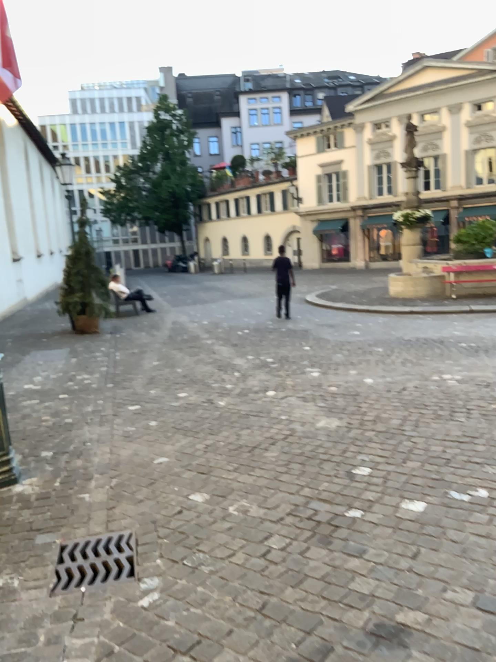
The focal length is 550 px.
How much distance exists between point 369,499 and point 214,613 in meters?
1.24

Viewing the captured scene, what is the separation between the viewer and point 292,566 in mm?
2439

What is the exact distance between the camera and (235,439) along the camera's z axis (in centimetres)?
427

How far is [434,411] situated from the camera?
15.1ft

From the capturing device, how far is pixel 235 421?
15.5 ft

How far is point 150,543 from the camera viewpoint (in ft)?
9.00

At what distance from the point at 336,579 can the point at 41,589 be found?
1.27 metres

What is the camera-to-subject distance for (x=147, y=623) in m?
2.09

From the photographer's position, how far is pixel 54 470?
152 inches

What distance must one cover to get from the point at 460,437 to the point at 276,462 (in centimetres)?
135

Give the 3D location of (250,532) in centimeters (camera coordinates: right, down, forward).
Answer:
(2, 104, 277)

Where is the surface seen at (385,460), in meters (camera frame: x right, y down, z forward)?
(0.91, 0.90, 3.63)

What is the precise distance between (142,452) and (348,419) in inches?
66.7

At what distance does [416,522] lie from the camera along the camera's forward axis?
276cm

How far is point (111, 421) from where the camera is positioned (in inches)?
196

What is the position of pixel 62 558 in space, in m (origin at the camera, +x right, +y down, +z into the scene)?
(-0.89, 1.12, 2.65)

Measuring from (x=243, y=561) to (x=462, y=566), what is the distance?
37.3 inches
